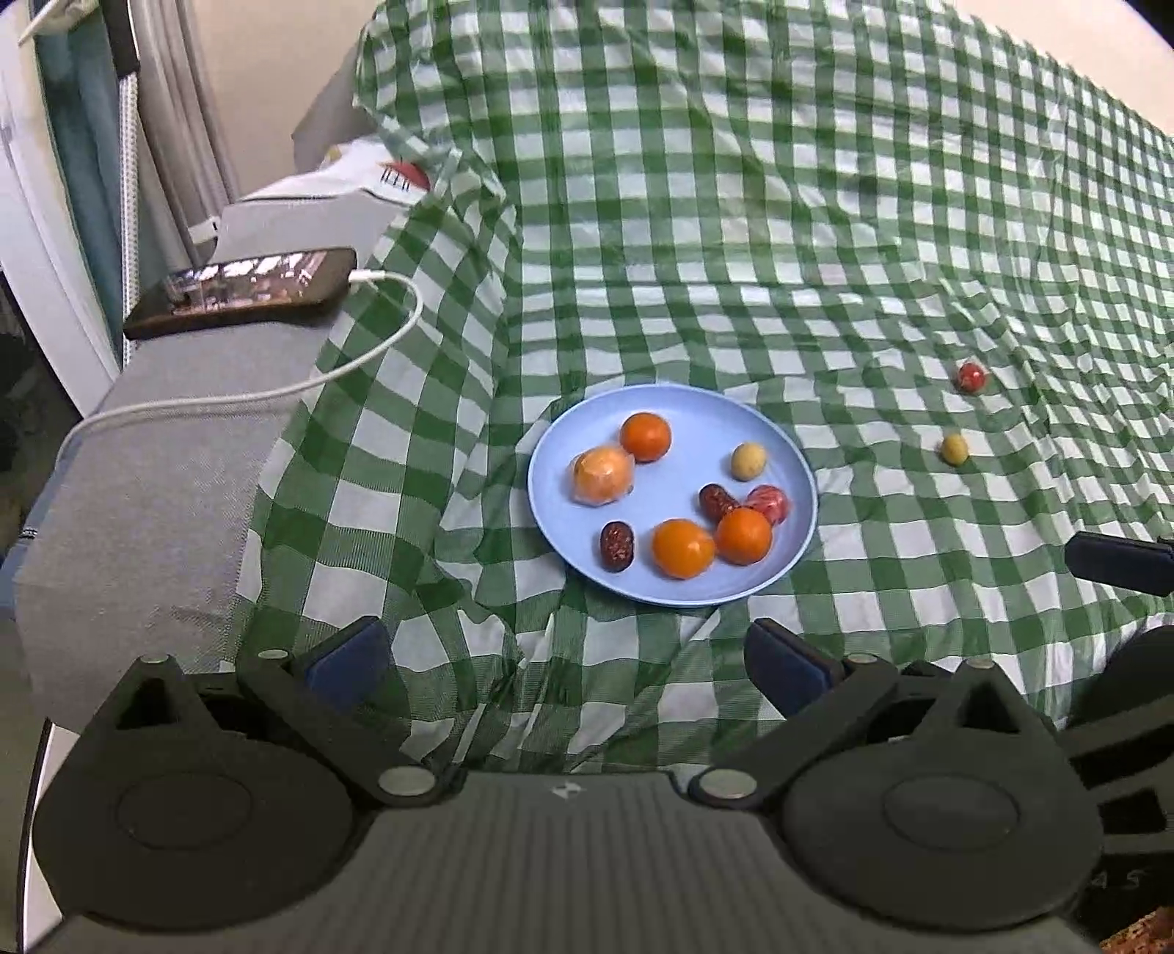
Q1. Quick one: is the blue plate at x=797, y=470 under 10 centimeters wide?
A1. No.

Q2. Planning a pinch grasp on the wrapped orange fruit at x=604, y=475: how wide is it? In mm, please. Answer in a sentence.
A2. A grasp on the wrapped orange fruit at x=604, y=475 requires a jaw opening of about 41 millimeters.

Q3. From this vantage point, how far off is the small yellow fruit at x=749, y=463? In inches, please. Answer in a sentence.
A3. The small yellow fruit at x=749, y=463 has a depth from the camera of 15.1 inches.

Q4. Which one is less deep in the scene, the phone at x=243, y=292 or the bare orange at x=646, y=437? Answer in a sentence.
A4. Of the phone at x=243, y=292 and the bare orange at x=646, y=437, the shallower in depth is the phone.

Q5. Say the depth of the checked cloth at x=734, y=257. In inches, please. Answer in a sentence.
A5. From the lens, the checked cloth at x=734, y=257 is about 23.9 inches away.

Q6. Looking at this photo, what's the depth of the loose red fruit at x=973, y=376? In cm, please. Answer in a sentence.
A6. The loose red fruit at x=973, y=376 has a depth from the camera of 45.5 centimeters.

